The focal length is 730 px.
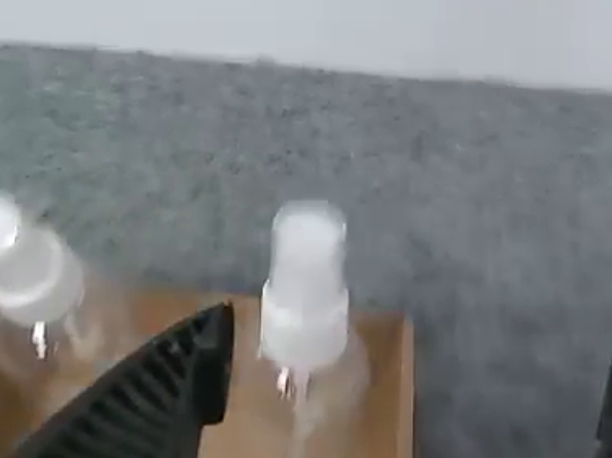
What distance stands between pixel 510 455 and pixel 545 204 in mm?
146

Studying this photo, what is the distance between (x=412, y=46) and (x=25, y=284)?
1.105 ft

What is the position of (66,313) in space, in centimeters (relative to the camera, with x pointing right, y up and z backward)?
(-8.0, -2.8, -24.9)

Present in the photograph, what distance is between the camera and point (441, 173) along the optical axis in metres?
0.426

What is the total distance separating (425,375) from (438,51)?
0.235 m

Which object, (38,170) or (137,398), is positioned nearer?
(137,398)

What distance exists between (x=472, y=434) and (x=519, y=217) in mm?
129

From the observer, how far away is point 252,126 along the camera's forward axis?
0.457m

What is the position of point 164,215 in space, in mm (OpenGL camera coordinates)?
(-82, 8, -426)

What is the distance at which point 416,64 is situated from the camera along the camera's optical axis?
50.0 cm

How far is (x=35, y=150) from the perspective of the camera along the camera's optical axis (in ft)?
1.478

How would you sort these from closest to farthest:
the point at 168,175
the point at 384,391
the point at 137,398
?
the point at 137,398 < the point at 384,391 < the point at 168,175

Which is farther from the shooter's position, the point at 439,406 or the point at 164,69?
the point at 164,69

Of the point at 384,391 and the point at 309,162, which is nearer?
the point at 384,391

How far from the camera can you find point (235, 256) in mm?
408

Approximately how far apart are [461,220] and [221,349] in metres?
0.305

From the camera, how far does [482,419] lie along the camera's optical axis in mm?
344

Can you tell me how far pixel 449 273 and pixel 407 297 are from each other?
28mm

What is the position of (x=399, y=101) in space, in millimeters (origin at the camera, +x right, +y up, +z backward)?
(58, 80, -455)

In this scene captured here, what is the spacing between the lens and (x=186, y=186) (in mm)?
437

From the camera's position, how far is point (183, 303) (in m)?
0.325

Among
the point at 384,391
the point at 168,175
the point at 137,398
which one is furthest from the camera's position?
the point at 168,175

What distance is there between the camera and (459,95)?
0.455 m
